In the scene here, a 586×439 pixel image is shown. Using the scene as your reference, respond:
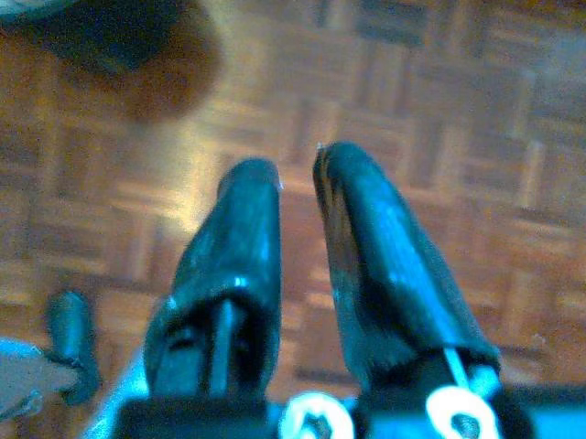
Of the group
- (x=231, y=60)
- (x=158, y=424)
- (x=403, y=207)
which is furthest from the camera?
(x=231, y=60)

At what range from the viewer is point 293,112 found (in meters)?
0.66

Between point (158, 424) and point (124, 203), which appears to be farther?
point (124, 203)

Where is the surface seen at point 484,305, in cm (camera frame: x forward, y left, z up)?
(73.2, -38.7, -18.3)

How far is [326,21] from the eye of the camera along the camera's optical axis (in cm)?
65.8

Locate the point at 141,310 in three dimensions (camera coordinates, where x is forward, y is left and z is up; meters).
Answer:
(0.673, 0.275, -0.177)

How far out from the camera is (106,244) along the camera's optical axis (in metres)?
0.66

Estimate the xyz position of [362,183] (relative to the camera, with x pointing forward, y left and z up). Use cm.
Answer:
(7.0, -1.3, 0.6)

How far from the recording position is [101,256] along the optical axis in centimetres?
66.0

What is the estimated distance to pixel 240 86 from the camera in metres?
0.65

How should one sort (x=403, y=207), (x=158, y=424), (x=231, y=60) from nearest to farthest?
(x=158, y=424)
(x=403, y=207)
(x=231, y=60)

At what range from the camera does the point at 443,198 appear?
710 millimetres

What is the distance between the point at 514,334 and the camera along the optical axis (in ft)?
2.43

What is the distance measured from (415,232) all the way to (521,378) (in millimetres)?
888

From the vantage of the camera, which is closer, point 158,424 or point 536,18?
point 158,424

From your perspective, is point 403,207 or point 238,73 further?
point 238,73

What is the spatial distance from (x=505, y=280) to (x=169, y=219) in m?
0.66

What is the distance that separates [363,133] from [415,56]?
7.00 inches

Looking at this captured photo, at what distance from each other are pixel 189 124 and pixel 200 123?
21 mm

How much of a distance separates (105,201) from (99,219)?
3.3 centimetres

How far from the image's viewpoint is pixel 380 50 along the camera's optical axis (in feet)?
2.20

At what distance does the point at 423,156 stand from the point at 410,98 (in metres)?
0.11

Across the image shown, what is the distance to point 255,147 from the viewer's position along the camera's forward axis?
26.00 inches
